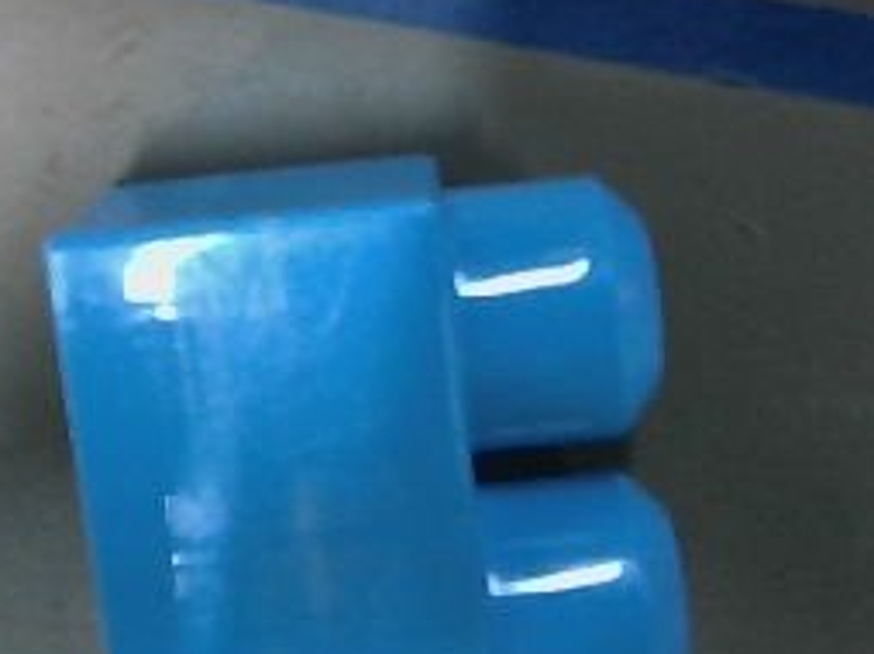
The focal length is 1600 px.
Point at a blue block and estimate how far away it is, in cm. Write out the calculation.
Position in the image: (342, 621)
Edges: (106, 630), (678, 571)
Apparent size = sqrt((678 - 106)^2 + (630 - 571)^2) = 575 px
Physical size ≈ 5.7 cm
Distance = focal length * physical size / apparent size = 1600 * 5.7 / 575 = 15.9 cm
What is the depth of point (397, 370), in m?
0.148
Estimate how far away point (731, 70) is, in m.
0.174
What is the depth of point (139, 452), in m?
0.149
